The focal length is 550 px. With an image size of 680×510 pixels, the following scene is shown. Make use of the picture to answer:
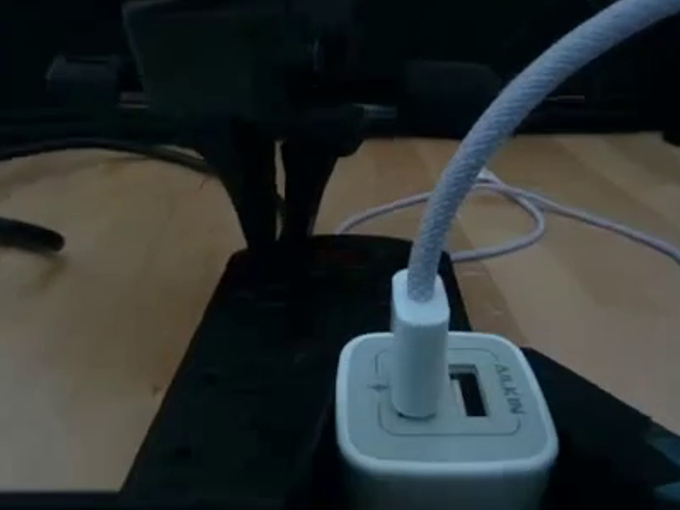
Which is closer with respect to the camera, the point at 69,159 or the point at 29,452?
the point at 29,452

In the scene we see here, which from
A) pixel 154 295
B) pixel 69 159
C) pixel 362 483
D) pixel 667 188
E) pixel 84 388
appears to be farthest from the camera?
pixel 69 159

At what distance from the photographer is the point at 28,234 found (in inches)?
11.72

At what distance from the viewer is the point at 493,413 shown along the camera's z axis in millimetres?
79

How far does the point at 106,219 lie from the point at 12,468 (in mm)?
203

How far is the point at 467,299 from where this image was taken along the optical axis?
253mm

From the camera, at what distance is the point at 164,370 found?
0.699 feet

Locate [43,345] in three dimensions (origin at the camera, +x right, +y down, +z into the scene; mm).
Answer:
(-121, 37, 230)

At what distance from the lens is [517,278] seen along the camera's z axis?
0.269 metres

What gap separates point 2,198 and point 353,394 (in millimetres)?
387

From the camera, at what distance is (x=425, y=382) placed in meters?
0.077

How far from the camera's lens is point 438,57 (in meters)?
0.535

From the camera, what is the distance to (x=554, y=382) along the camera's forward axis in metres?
0.087

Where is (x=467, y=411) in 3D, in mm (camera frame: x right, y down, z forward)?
(19, 23, 80)

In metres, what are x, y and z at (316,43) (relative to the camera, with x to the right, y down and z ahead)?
(-0.007, -0.066, 0.175)

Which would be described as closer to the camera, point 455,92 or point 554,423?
point 554,423

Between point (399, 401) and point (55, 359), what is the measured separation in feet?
0.615

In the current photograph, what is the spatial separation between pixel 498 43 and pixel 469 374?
20.11 inches

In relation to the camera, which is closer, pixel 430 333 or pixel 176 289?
pixel 430 333

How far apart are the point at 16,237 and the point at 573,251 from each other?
0.978 ft

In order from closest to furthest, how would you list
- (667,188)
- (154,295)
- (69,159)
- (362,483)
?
(362,483)
(154,295)
(667,188)
(69,159)

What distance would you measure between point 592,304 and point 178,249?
21.5cm

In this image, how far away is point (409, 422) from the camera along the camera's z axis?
78 millimetres
